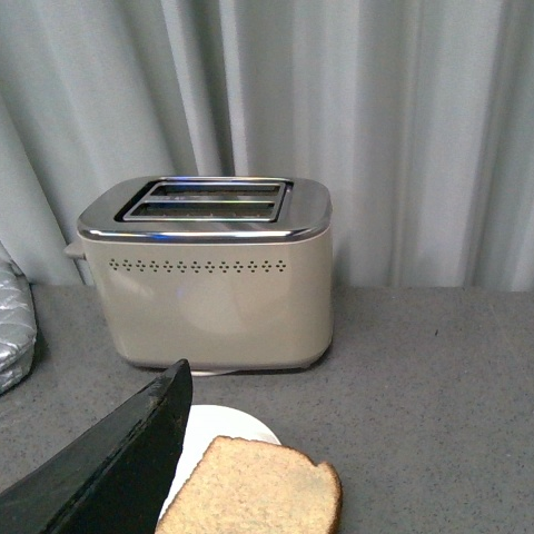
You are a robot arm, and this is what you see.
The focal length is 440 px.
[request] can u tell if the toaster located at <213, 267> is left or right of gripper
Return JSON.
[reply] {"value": "left"}
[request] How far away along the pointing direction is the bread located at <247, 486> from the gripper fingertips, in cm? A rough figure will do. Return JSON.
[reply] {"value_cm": 15}
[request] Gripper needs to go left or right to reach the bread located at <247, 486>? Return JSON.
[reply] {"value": "left"}
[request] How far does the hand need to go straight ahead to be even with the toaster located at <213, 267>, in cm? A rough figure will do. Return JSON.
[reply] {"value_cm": 29}
